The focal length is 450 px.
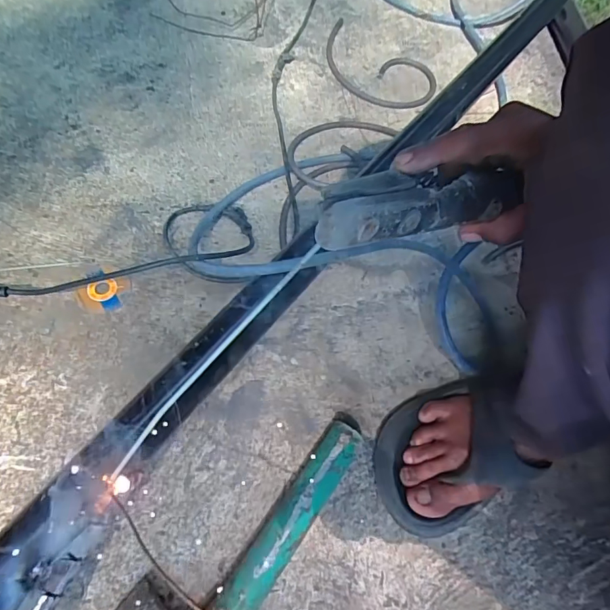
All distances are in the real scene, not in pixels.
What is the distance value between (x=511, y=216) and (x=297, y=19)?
2.177ft

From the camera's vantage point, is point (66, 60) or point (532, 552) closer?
point (532, 552)

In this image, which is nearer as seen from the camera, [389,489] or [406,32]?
[389,489]

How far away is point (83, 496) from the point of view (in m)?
0.322

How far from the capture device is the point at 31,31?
26.16 inches

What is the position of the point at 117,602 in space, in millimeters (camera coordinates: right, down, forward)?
(-157, 247, 382)

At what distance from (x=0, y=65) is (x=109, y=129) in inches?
8.48

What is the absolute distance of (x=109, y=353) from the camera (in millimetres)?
466

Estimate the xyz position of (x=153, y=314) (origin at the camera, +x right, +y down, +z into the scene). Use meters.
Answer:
(-0.170, 0.011, 0.492)

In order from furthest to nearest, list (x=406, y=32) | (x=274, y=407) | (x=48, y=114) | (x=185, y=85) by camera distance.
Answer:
(x=406, y=32), (x=185, y=85), (x=48, y=114), (x=274, y=407)

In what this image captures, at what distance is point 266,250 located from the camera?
1.809 feet

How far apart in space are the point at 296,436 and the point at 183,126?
452 millimetres

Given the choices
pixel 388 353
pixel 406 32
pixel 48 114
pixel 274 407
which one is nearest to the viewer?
pixel 274 407

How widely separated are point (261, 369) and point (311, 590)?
0.200 meters

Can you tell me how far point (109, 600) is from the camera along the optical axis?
382 millimetres

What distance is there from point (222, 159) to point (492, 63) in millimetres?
404

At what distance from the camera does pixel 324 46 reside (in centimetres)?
75.8

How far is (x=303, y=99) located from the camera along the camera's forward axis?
0.683m

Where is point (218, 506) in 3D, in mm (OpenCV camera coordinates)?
(-81, 185, 424)

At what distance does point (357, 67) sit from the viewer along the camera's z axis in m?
0.737

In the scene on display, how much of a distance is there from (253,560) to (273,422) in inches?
4.82

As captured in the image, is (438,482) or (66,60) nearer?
(438,482)

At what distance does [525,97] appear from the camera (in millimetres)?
767
